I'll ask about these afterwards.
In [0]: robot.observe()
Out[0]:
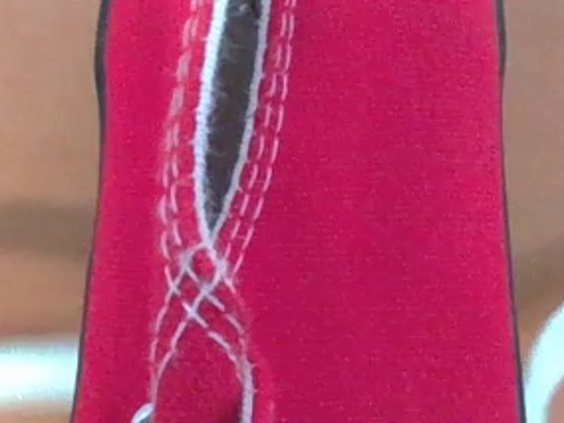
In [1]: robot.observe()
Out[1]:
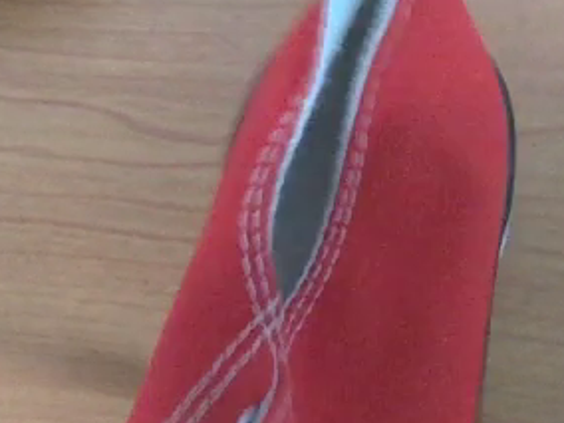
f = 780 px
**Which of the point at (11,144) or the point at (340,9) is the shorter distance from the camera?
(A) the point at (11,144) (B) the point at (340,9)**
(B)

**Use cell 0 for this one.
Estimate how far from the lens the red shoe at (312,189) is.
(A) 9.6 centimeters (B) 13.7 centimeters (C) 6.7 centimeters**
(A)

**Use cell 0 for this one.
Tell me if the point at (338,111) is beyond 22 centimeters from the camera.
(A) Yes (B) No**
(B)

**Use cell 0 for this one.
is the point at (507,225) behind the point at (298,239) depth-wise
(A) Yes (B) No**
(A)

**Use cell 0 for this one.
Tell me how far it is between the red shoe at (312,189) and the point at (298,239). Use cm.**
0.6 centimeters

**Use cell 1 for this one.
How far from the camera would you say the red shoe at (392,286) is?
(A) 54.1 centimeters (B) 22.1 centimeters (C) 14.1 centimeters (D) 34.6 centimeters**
(C)

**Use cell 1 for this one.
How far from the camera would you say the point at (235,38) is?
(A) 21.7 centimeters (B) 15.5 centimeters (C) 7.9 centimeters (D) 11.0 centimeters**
(A)

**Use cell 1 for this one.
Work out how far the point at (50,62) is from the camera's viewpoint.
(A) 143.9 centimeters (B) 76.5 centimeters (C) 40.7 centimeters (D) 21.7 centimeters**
(D)

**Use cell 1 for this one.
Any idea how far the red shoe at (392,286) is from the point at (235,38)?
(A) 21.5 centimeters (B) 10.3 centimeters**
(B)

